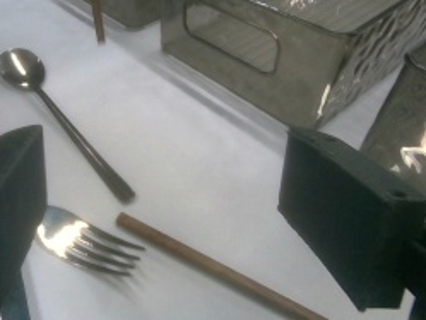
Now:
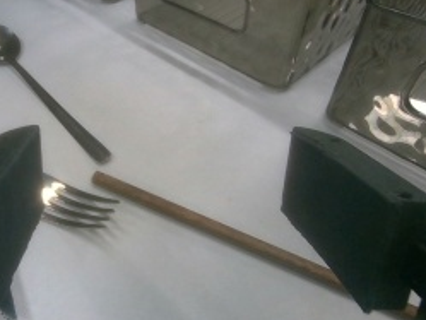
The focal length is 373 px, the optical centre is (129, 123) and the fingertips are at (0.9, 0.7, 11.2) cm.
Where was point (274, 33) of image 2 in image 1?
[303, 77]
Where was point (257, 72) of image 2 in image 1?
[283, 114]
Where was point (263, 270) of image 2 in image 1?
out of view
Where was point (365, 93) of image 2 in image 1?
[396, 145]
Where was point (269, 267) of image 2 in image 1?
out of view
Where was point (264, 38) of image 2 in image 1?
[292, 81]
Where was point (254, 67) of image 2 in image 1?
[280, 109]
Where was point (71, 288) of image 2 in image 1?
out of view
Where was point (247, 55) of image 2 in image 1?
[273, 96]
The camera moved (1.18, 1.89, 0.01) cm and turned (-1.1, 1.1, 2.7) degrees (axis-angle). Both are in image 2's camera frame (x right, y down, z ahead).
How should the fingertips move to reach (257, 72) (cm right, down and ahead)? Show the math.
In image 1: (283, 114)
Lens distortion: small
Without the rotation = (283, 114) rotated by (1.1, -1.1, -2.7) degrees = (274, 100)
Parallax in y = 100 − 72 = 28 px
Pixels from centre = 100 − 123 = -23 px
Depth = (focal length × move down − pixels from centre × move ahead) / parallax = (373 × 1.89 − (-23) × 0.01) / 28 = (704.97 − (-0.23)) / 28 = 705.2 / 28 = 25.2 cm
Right of the camera = (x − centre x) × depth / focal length = (257 − 129) × 25.2 / 373 = 8.6 cm
Down from the camera = (y − centre y) × depth / focal length = (72 − 123) × 25.2 / 373 = -3.4 cm
Offset = (right, down, depth) − fingertips = (8.6, -3.4, 25.2) − (0.9, 0.7, 11.2) = (7.7, -4.1, 14.0) cm
Between the fingers? no
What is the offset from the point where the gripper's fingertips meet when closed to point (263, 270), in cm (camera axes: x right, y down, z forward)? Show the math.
In image 1: out of view, so can't triangulate
Estimated depth ≈ 16.5 cm
Right of the camera = (x − centre x) × depth / focal length = (263 − 129) × 16.5 / 373 = 5.9 cm
Down from the camera = (y − centre y) × depth / focal length = (270 − 123) × 16.5 / 373 = 6.5 cm
Offset = (right, down, depth) − fingertips = (5.9, 6.5, 16.5) − (0.9, 0.7, 11.2) = (5.0, 5.8, 5.3) cm
Between the fingers? no
